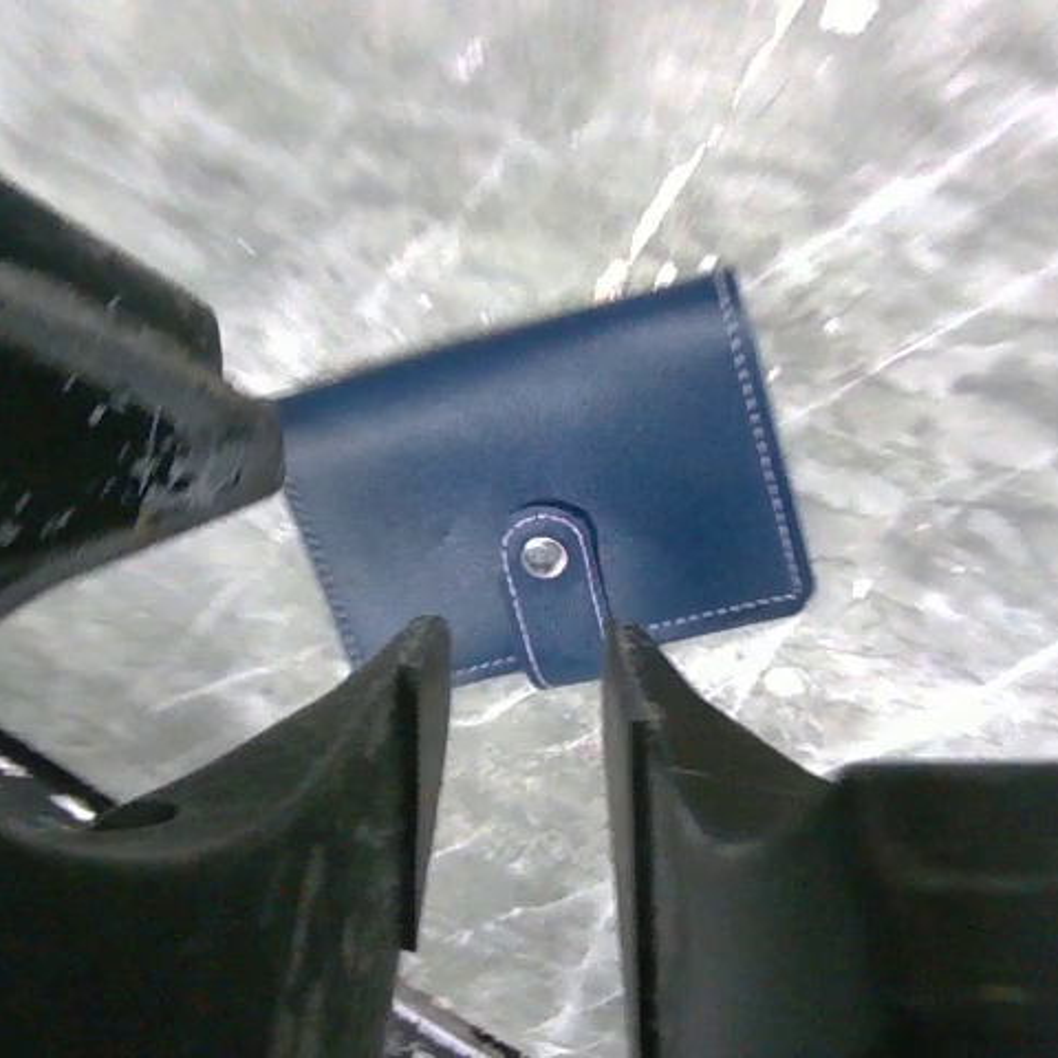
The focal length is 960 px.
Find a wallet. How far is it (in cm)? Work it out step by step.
Pixel: (541, 486)
Edges: (313, 566), (776, 443)
Size in pixels = √((776 − 313)² + (566 − 443)²) = 479 px
Real size ≈ 10.5 cm
Distance from the camera = focal length × real size / size in pixels = 960 × 10.5 / 479 = 21.0 cm
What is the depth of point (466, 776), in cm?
24.2
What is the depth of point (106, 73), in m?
0.202
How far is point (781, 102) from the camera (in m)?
0.188
